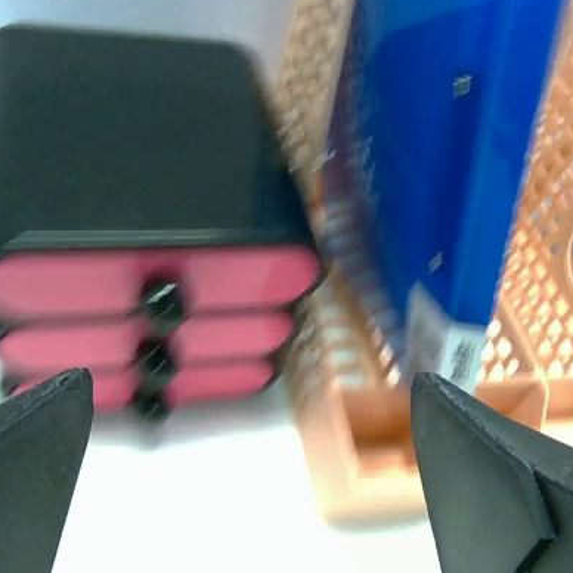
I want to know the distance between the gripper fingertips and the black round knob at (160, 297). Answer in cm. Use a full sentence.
The distance separating the black round knob at (160, 297) from the fingertips is 16.5 centimetres.
